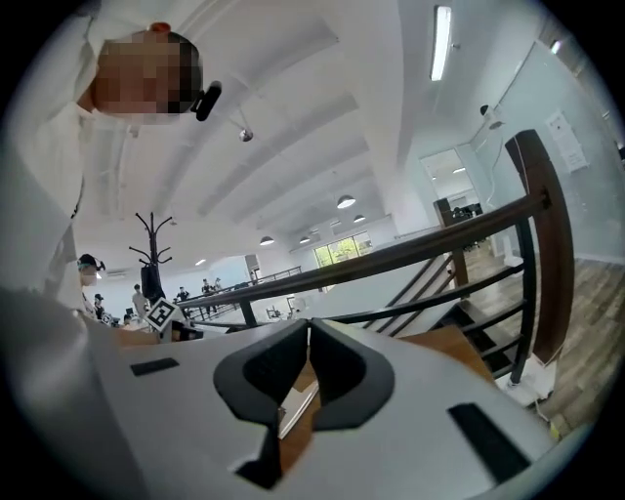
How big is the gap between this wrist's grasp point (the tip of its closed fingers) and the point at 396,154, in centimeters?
256.0

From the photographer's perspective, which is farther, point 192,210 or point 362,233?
point 362,233

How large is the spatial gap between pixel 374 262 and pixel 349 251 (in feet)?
17.28

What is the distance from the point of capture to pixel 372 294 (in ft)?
6.25

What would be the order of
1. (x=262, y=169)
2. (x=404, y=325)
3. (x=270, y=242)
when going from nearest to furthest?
(x=404, y=325), (x=262, y=169), (x=270, y=242)

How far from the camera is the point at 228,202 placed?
4.23m

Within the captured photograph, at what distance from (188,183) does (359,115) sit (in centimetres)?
418.7

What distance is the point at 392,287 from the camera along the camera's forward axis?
179.1cm

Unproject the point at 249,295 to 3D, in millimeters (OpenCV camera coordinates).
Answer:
(-368, 279, 787)

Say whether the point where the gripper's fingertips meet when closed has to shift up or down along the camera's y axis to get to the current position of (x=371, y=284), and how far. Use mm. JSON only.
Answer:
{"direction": "down", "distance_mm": 469}

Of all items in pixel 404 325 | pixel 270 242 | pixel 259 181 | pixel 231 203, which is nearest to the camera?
pixel 404 325

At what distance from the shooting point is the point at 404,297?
5.589ft

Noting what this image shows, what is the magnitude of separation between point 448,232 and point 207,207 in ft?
18.27

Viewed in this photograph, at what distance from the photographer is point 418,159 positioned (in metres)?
2.28

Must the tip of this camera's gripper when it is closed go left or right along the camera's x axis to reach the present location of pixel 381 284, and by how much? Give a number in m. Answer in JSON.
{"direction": "right", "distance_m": 0.932}

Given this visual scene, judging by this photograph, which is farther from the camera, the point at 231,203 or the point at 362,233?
the point at 362,233

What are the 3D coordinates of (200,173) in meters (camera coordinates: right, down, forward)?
(-2.617, -1.716, 2.717)

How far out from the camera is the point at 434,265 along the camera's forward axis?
5.082 ft

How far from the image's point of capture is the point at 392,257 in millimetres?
469

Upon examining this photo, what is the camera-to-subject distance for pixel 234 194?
4009 millimetres

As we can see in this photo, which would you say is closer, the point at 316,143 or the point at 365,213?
the point at 316,143

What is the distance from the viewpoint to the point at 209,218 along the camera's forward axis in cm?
458.0

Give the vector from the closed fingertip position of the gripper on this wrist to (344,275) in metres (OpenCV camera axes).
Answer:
(0.126, 0.058, 0.445)

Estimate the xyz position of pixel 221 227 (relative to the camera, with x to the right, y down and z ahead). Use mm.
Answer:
(-3474, -756, 5004)

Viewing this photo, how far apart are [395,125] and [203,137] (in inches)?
120.41

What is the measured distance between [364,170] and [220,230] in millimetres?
5670

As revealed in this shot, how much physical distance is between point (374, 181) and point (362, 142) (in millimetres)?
2131
